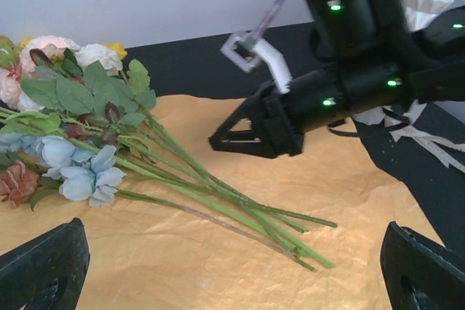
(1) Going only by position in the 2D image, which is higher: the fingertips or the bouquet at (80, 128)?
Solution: The bouquet at (80, 128).
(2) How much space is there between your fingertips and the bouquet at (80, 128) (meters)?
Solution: Approximately 0.35 meters.
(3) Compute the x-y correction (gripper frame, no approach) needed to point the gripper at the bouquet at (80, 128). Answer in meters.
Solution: Left by 0.19 meters, down by 0.10 meters.
